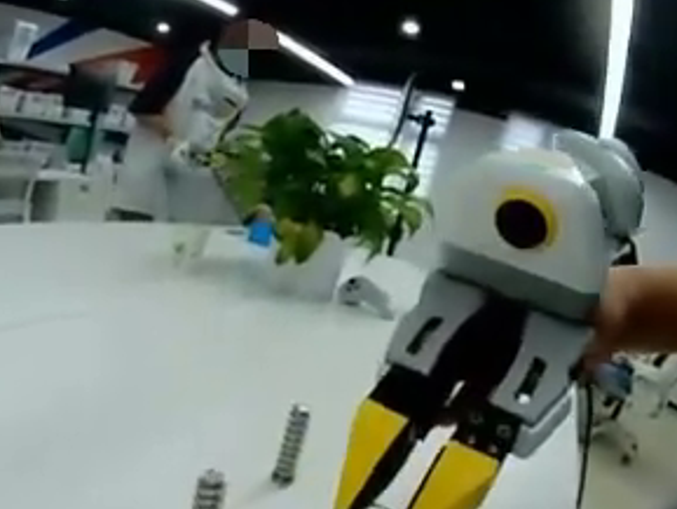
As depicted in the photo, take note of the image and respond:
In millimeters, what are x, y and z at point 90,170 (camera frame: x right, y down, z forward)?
(-1970, -794, 3658)

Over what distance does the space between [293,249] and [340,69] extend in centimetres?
506.4

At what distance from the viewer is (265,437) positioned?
365 mm

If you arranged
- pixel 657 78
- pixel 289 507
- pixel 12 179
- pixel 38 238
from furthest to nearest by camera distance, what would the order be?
pixel 657 78, pixel 12 179, pixel 38 238, pixel 289 507

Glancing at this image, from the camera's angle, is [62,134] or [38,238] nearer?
[38,238]

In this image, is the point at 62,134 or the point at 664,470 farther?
the point at 62,134

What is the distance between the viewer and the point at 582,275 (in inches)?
7.55

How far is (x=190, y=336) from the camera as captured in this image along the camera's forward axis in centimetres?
54.5

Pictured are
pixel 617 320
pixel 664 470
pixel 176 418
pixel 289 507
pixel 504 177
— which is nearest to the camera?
pixel 504 177

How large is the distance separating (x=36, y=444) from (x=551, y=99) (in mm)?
5243

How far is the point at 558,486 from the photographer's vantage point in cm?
40.4

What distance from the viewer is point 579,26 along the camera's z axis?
11.169 feet

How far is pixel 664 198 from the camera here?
171.39 inches

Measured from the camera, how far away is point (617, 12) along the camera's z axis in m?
2.287

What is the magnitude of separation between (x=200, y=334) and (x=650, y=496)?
291.2cm

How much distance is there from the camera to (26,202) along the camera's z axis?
2503 millimetres

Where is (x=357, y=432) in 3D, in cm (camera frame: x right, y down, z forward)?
(0.7, 6.5, 17.4)

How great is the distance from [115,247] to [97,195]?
2.368 metres

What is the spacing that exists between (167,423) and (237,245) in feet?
3.209

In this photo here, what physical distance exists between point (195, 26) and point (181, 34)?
177mm

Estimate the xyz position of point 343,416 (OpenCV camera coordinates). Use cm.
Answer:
(0.4, 15.0, 44.4)

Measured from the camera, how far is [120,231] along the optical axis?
113.6 centimetres

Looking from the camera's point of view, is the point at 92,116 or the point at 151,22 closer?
the point at 92,116
